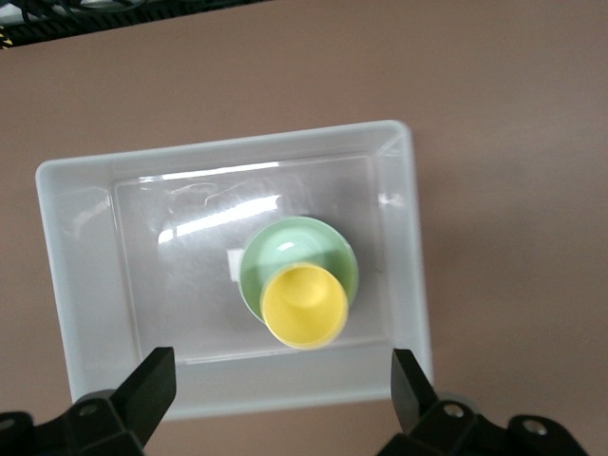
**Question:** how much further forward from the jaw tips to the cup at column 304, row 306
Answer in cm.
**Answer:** The cup at column 304, row 306 is 19.2 cm ahead.

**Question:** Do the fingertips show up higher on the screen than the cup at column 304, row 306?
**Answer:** No.

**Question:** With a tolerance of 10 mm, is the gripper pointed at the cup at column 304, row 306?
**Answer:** no

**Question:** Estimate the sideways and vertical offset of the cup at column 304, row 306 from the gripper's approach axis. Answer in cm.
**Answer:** Shift 0.8 cm to the right and 2.7 cm down.

